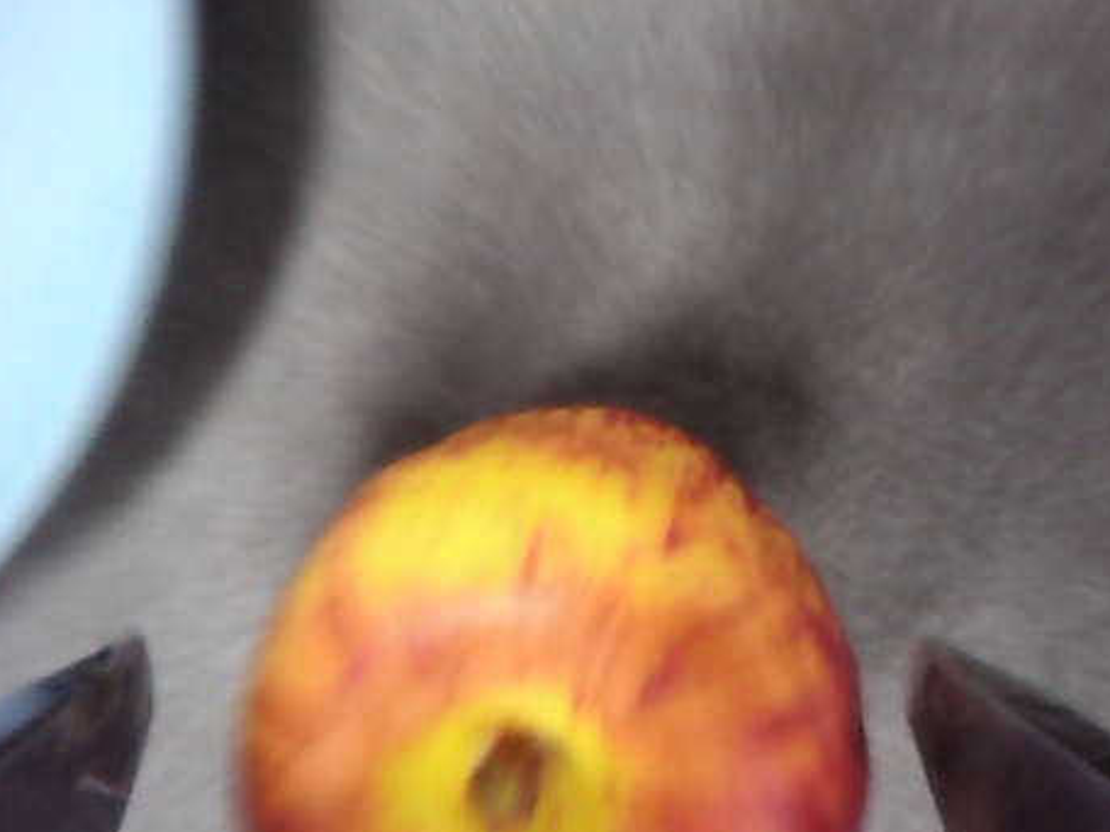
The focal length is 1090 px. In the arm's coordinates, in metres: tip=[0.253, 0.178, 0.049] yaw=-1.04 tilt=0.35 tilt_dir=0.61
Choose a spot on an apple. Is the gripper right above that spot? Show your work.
Apple: pixel (553, 704)
Where the gripper would land: (536, 668)
Error right in the image: about 0.003 m
Error up in the image: about 0.003 m
Image right, in the arm's axes = (cos(yaw), sin(yaw)) = (cos(-1.04), sin(-1.04)) = (0.506, -0.862)
Image up, in the arm's axes = (-sin(yaw), cos(yaw)) = (0.862, 0.506)
Move = error right * image right + error up * image up = 0.003 * (0.506, -0.862) + 0.003 * (0.862, 0.506) = (0.004, -0.001) m
Target = tip + move = (0.253, 0.178) + (0.004, -0.001) = (0.257, 0.177) m
Distance to move = sqrt(0.004^2 + (-0.001)^2) = 0.004 m
Lined up (within 0.02 m)? 0.004 < 0.02, so yes
